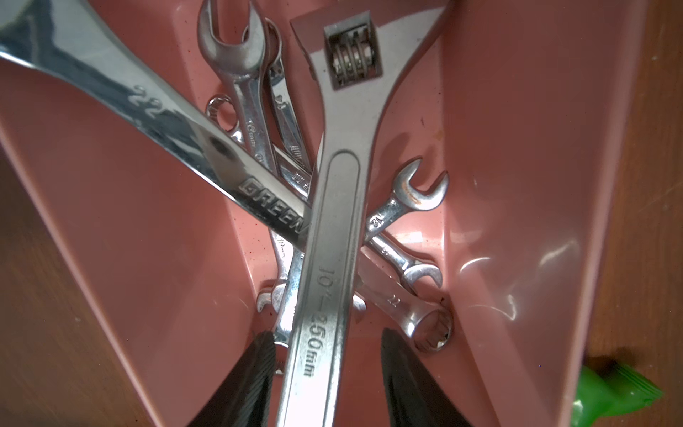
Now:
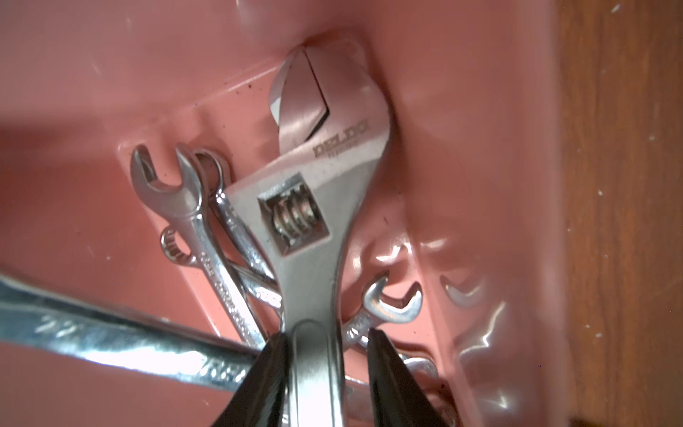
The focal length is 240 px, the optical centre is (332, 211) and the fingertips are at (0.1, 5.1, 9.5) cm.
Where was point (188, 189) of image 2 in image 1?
[251, 43]
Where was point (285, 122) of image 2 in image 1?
out of view
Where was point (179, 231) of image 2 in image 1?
[230, 96]
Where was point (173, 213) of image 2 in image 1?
[229, 72]
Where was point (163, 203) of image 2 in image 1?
[223, 58]
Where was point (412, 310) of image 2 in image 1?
[436, 197]
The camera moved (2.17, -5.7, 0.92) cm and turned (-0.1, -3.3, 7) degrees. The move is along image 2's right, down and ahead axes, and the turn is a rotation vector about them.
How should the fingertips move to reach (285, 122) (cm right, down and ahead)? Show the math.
In image 1: out of view, so can't triangulate
Depth ≈ 8.6 cm
Right of the camera ≈ -1.7 cm
Down from the camera ≈ -3.0 cm
Offset = (right, down, depth) - fingertips = (-1.7, -3.0, 8.6) - (0.1, 5.1, 9.5) = (-1.8, -8.1, -0.9) cm
Between the fingers? no
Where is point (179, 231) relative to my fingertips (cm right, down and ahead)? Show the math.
In image 1: (230, 96)
Lens distortion: small, but non-square pixels can throw off triangulation
Depth ≈ 12.0 cm
Right of the camera = (x - centre x) · depth / focal length = (179 - 332) · 12.0 / 240 = -7.7 cm
Down from the camera = (y - centre y) · depth / focal length = (231 - 211) · 12.0 / 240 = 1.0 cm
Offset = (right, down, depth) - fingertips = (-7.7, 1.0, 12.0) - (0.1, 5.1, 9.5) = (-7.8, -4.1, 2.5) cm
Between the fingers? no
